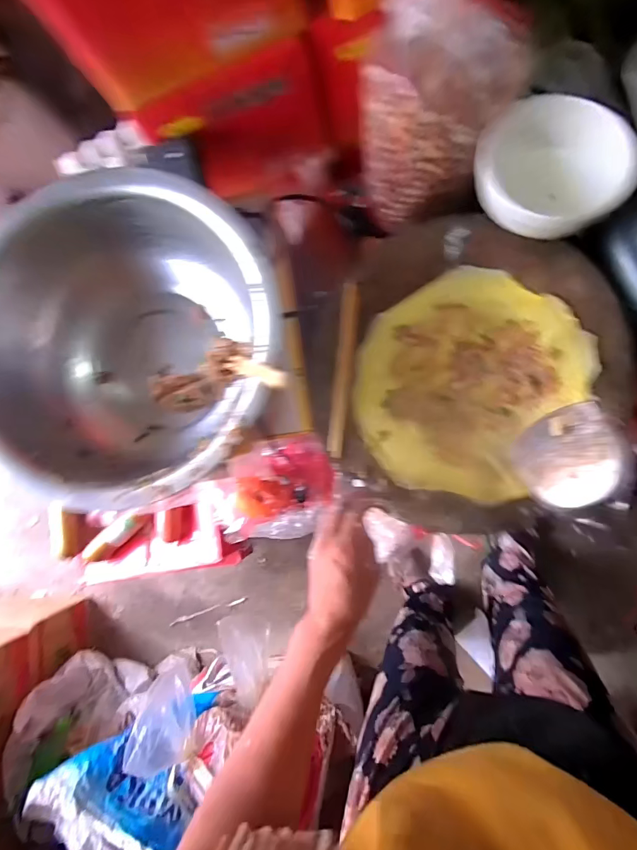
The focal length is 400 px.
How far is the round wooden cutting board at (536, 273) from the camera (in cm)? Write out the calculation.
Endpoints: (481, 216), (481, 533)
Actual size ~ 37.7 cm
Apparent size = 533 - 216 = 317 px
Distance = focal length * actual size / apparent size = 400 * 37.7 / 317 = 47.6 cm
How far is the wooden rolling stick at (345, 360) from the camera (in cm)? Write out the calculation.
Endpoints: (353, 281), (335, 461)
Actual size ~ 22.9 cm
Apparent size = sqrt((353 - 335)**2 + (461 - 281)**2) = 181 px
Distance = focal length * actual size / apparent size = 400 * 22.9 / 181 = 50.6 cm
